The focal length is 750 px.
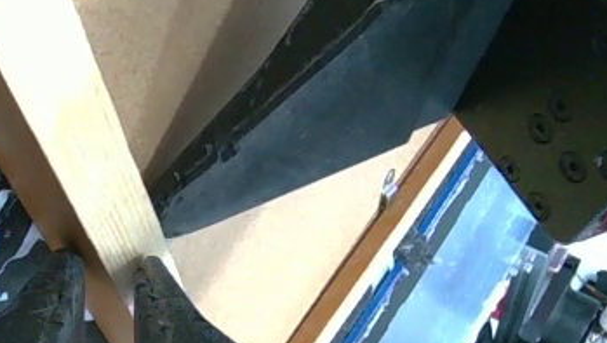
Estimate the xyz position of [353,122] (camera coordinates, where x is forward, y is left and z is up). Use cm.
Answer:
(16.0, -0.9, 1.0)

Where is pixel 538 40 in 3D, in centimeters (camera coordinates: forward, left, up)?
(15.8, -4.3, 2.5)

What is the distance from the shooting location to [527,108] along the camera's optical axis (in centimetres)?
16.7

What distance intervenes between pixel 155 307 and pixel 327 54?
0.179 feet

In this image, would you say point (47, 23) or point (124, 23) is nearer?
point (47, 23)

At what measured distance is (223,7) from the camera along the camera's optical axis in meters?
0.151

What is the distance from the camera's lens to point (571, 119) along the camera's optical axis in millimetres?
159

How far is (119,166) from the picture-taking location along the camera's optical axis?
12.3 centimetres

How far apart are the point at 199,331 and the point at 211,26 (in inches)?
2.78

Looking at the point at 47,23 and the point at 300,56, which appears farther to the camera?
the point at 300,56

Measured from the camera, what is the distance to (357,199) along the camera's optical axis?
0.909 ft

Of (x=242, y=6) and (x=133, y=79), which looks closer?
(x=133, y=79)

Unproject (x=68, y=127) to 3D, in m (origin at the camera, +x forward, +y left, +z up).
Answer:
(0.109, 0.035, 0.007)

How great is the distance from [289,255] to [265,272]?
13 millimetres

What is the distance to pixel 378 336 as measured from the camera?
45.5cm

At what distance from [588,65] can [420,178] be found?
0.539ft

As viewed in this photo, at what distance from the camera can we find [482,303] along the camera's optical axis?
84.5 cm

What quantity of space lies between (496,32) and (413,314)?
0.377 metres

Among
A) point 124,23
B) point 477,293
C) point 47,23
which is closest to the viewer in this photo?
point 47,23

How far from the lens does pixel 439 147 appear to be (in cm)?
32.1

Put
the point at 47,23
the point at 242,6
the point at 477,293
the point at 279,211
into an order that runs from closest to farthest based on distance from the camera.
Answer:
the point at 47,23, the point at 242,6, the point at 279,211, the point at 477,293

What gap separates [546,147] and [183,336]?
9.8 cm

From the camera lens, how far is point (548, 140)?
0.543 ft
